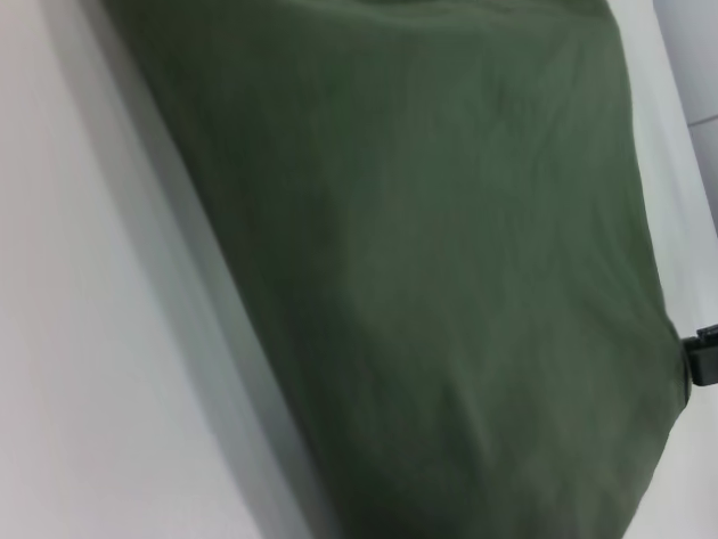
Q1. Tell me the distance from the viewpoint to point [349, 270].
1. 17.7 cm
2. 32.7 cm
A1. 1

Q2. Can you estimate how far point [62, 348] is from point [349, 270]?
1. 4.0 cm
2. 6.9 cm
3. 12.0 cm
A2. 2

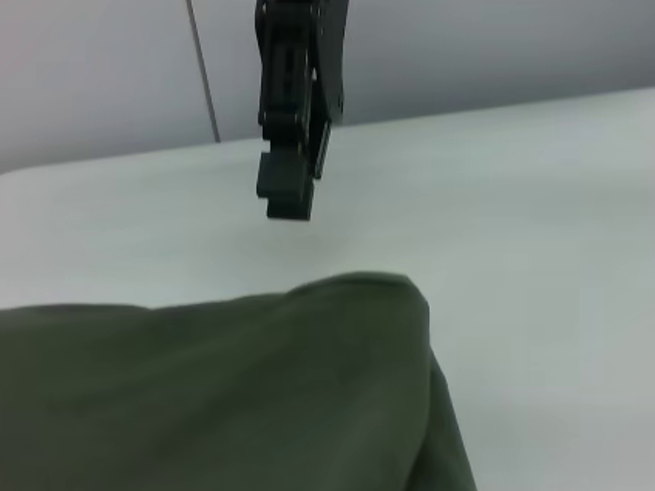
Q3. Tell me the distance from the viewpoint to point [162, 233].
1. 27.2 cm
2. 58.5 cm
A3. 2

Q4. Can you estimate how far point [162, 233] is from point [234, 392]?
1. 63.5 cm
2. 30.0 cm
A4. 2

